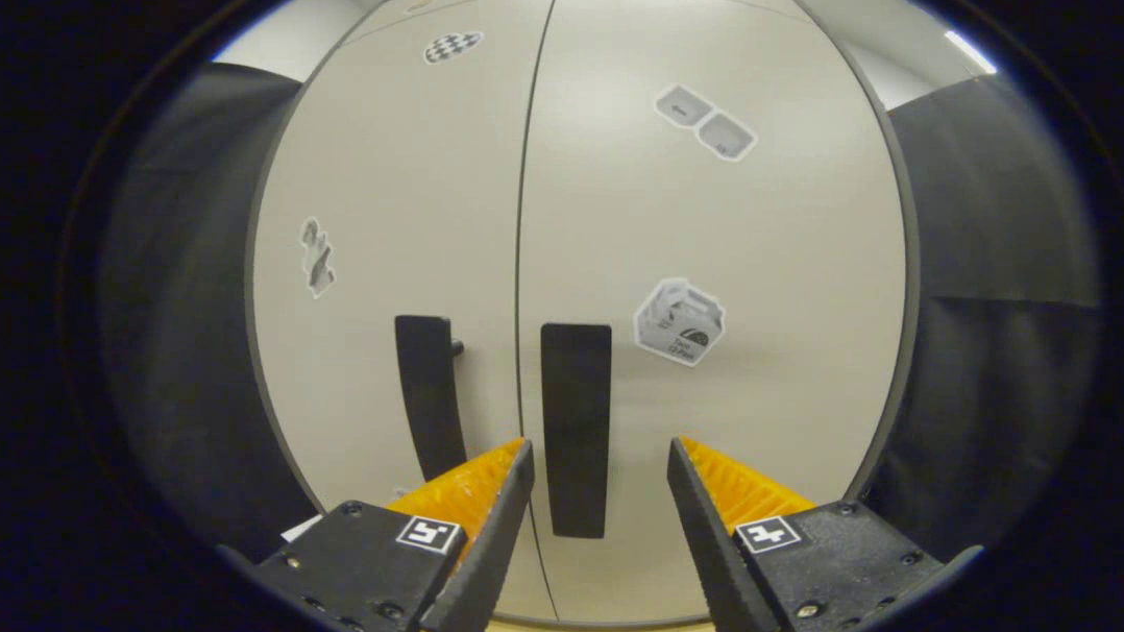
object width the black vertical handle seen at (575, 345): 3 cm
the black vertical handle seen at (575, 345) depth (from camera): 15 cm
